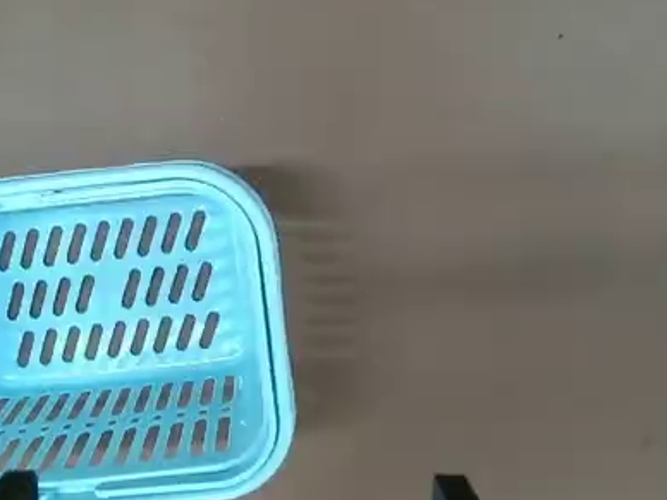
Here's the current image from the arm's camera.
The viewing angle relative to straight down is 12 degrees.
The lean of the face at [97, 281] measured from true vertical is 86 degrees.
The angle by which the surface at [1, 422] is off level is 86 degrees.
